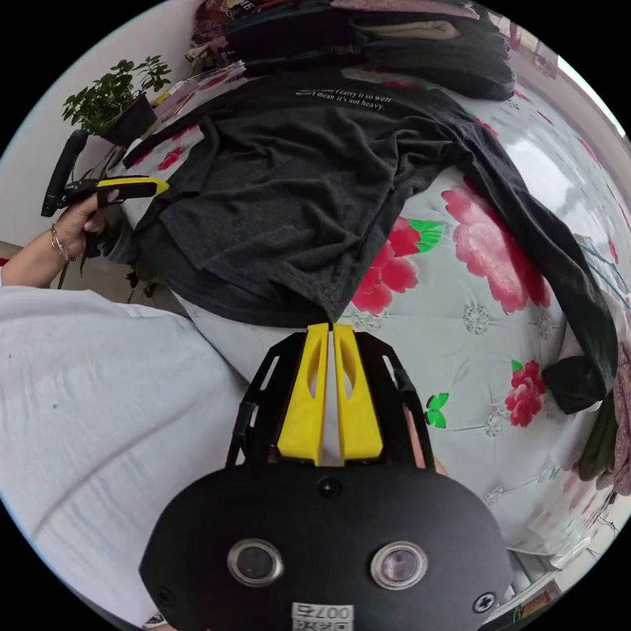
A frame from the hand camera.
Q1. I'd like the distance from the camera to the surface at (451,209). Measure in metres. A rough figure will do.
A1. 0.19 metres

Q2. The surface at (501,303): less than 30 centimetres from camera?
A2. yes

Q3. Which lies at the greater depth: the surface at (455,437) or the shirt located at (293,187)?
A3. the shirt located at (293,187)

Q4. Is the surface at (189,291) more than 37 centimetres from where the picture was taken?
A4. no

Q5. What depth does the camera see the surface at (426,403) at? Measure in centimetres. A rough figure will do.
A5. 16 centimetres

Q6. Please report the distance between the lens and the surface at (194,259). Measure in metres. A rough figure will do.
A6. 0.23 metres

